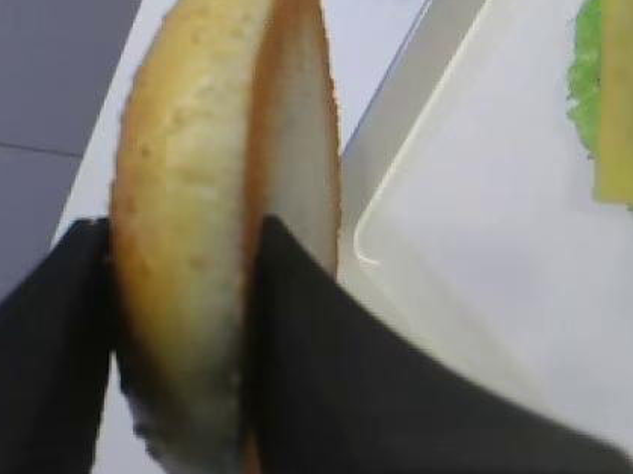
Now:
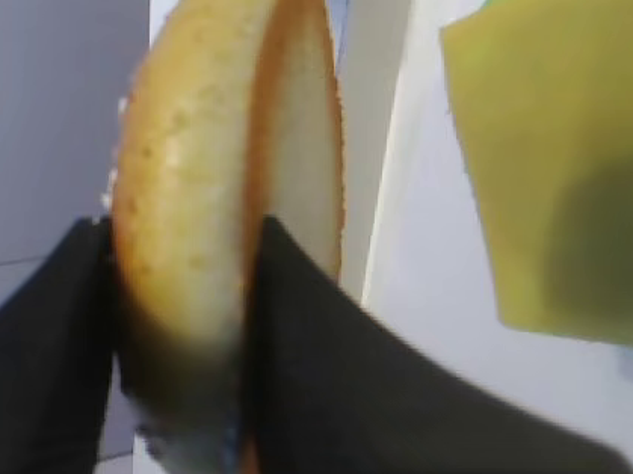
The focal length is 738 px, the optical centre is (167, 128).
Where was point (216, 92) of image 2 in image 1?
moved
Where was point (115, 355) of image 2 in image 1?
on the gripper
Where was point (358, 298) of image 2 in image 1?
[371, 196]
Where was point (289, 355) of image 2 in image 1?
on the gripper
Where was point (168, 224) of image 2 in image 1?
moved
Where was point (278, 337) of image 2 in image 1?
on the gripper
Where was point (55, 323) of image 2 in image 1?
on the gripper
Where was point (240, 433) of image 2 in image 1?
on the gripper
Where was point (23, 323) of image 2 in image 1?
on the gripper
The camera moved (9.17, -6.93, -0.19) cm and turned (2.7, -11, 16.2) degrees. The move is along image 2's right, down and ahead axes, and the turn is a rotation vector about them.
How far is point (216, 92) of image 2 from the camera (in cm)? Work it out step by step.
Match in image 1: it moved, so can't triangulate
Depth: about 9.7 cm
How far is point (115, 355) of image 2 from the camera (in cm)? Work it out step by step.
Match in image 1: it moves with the camera, so can't triangulate
Depth: about 11.3 cm
